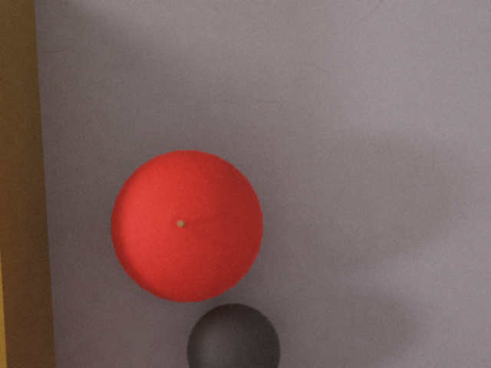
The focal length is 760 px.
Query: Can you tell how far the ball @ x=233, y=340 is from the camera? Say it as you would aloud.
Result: thirty-three centimetres
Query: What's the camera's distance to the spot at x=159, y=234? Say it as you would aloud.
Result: thirty-one centimetres
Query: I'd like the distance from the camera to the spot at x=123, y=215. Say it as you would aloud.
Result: thirty-two centimetres
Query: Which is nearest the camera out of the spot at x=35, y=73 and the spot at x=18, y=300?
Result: the spot at x=18, y=300
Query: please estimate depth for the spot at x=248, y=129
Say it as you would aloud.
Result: thirty-seven centimetres
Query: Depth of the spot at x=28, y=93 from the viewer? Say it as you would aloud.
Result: thirty-five centimetres
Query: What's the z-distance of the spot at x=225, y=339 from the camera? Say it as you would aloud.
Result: thirty-three centimetres
